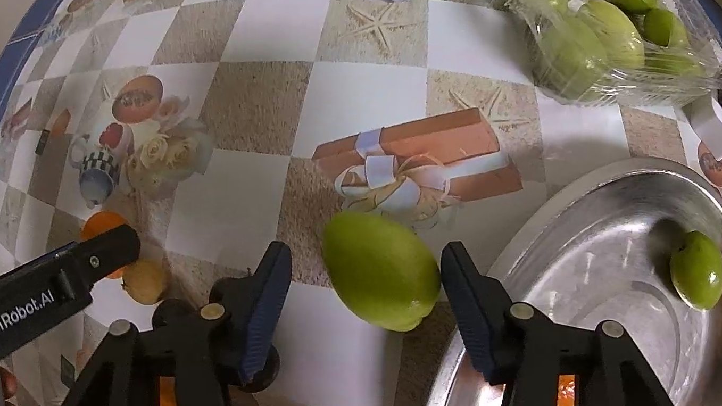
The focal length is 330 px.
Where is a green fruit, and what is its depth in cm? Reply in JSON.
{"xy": [384, 273], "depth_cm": 10.7}
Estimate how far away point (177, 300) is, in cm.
13.2
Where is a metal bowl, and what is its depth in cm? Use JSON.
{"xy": [591, 256], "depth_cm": 13.4}
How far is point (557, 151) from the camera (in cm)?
15.8
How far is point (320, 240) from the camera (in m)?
0.15
